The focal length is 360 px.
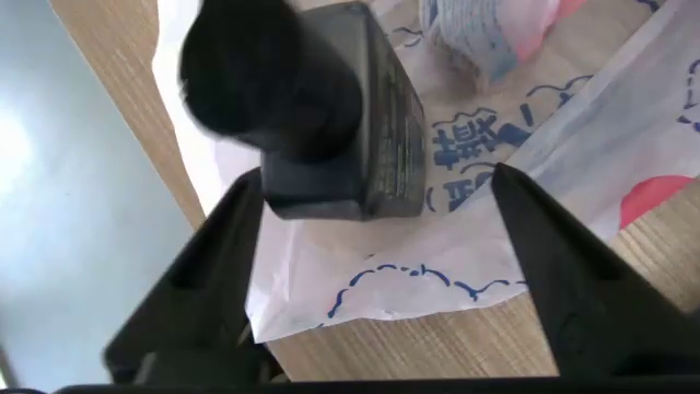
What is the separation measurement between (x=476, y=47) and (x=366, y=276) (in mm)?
120

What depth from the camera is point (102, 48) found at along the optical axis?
0.25 meters

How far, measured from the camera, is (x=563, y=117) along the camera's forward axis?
153 mm

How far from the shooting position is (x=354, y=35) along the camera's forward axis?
0.11 metres

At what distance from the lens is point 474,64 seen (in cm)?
17.7

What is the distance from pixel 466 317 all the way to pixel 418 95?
0.372 ft

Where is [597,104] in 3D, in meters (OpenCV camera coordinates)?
(0.102, -0.037, 0.146)

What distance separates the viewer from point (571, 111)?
0.15 metres

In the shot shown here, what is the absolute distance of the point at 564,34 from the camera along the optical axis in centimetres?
17.0

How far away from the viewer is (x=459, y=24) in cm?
17.1

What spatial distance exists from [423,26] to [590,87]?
8.2cm

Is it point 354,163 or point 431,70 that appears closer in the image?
point 354,163

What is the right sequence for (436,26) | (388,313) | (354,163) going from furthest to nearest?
(436,26) → (388,313) → (354,163)

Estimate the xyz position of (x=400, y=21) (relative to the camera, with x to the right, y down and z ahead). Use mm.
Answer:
(27, -89, 185)

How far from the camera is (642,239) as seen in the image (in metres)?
0.16

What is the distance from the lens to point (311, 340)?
0.622 ft

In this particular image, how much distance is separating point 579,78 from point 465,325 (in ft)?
0.41

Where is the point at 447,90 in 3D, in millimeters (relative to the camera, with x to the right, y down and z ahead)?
(51, -53, 184)

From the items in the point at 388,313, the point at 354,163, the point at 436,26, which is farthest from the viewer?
the point at 436,26

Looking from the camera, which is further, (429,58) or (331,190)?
(429,58)

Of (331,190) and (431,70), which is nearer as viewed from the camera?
(331,190)

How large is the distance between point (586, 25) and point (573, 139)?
6.2 cm

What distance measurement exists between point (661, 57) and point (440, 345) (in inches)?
5.90
